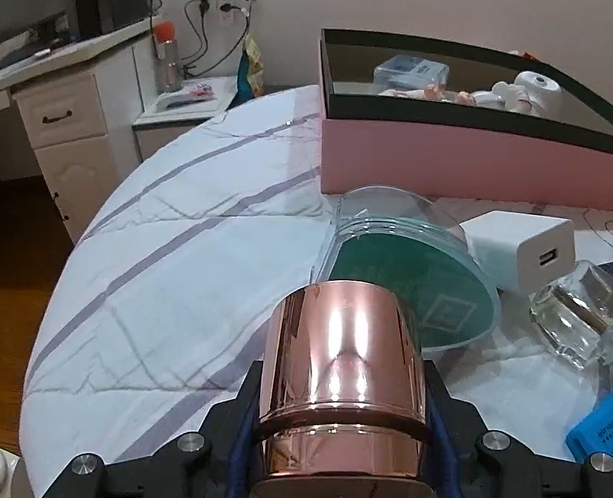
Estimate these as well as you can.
Question: Find the distance between the surface at 402,308 and the surface at 342,445.
[a] 2.9 in [b] 1.7 in [c] 5.1 in
Answer: [b] 1.7 in

Question: Check: the surface at 97,114 nearer than 60 in to camera?
[a] No [b] Yes
Answer: [b] Yes

Question: How far is the surface at 194,304 from the surface at 432,423?
[a] 2.0 in [b] 4.0 in
Answer: [b] 4.0 in

Question: Estimate the true distance between the surface at 97,114 and the surface at 401,369.
[a] 90.4 in [b] 60.4 in [c] 40.3 in [d] 135.4 in
Answer: [c] 40.3 in

Question: Check if the surface at 342,445 is closer to camera than the surface at 246,332.
[a] Yes [b] No
Answer: [a] Yes

